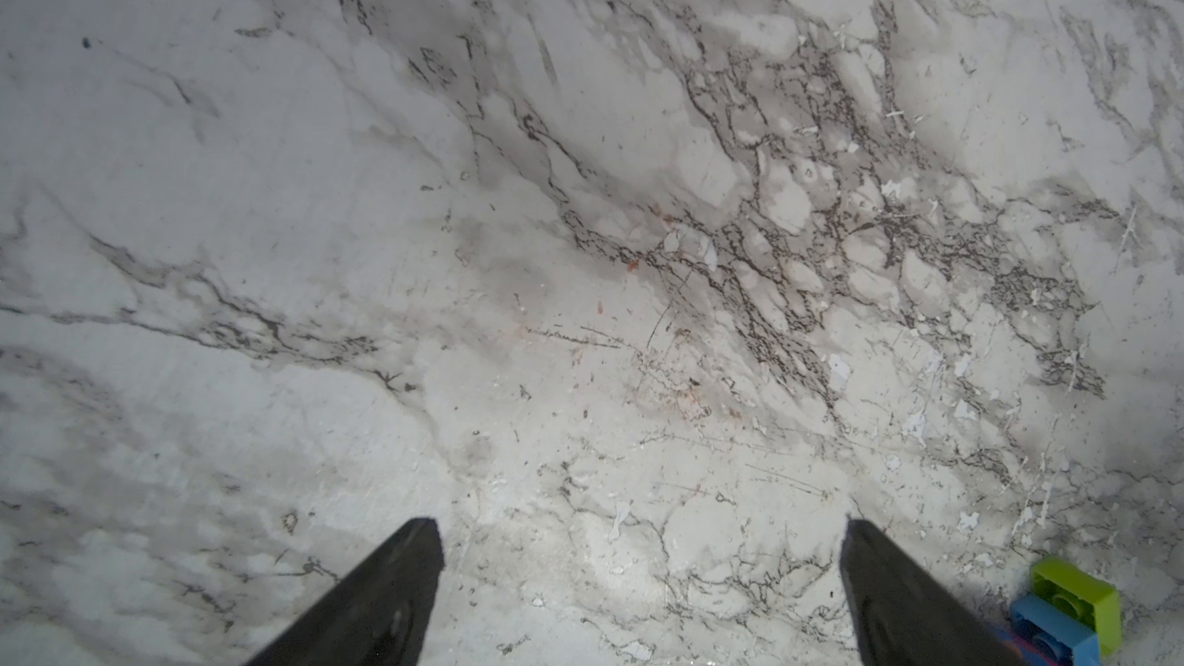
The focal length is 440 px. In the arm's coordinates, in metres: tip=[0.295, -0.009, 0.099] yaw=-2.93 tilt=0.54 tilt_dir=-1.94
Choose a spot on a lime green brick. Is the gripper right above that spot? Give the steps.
Lime green brick: pixel (1080, 596)
Where the gripper would land: (564, 415)
Offset right in the image ≈ 0.279 m
Offset up in the image ≈ -0.111 m
Image right, in the arm's axes = (cos(yaw), sin(yaw)) = (cos(-2.93), sin(-2.93)) = (-0.978, -0.210)
Image up, in the arm's axes = (-sin(yaw), cos(yaw)) = (0.210, -0.978)
Move = offset right × image right + offset up × image up = 0.279 × (-0.978, -0.210) + (-0.111) × (0.210, -0.978) = (-0.296, 0.050) m
Goal = tip + move = (0.295, -0.009) + (-0.296, 0.050) = (-0.001, 0.041) m
Length of the move = √((-0.296)² + 0.050²) = 0.300 m
Lined up (within 0.02 m)? 0.300 ≥ 0.02, so no
